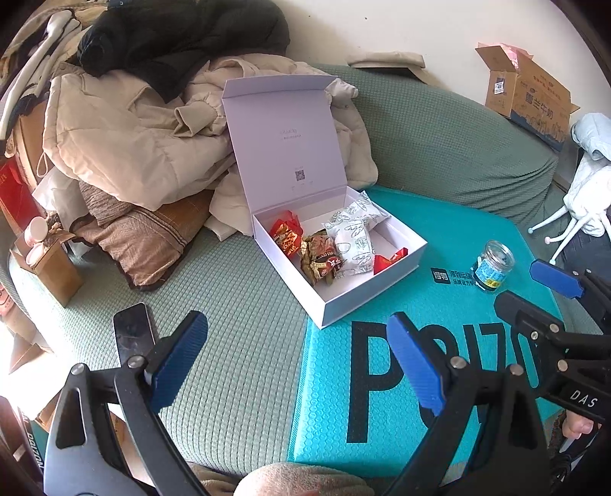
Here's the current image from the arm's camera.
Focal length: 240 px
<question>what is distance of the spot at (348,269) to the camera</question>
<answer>around 36.5 cm</answer>
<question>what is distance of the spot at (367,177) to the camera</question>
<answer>around 54.2 cm</answer>
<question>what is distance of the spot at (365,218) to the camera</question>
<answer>around 40.1 cm</answer>
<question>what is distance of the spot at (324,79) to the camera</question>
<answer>around 37.4 cm</answer>
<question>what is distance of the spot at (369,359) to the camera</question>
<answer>around 27.3 cm</answer>
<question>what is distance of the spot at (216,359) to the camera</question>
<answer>around 26.8 cm</answer>
